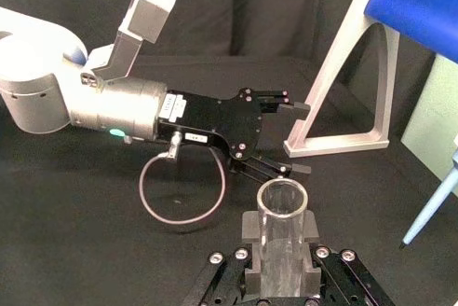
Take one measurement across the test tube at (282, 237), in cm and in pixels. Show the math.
Real size ≈ 1.6 cm
Endpoints: (260, 237), (303, 237)
Size in pixels = 303 - 260 = 43 px
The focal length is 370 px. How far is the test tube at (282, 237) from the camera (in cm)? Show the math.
Distance = focal length × real size / size in pixels = 370 × 1.6 / 43 = 13.8 cm
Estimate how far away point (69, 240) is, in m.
0.354
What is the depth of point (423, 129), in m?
0.950
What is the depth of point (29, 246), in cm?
34.3
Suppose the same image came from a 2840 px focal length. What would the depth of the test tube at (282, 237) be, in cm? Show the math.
Distance = focal length × real size / size in pixels = 2840 × 1.6 / 43 = 105.7 cm
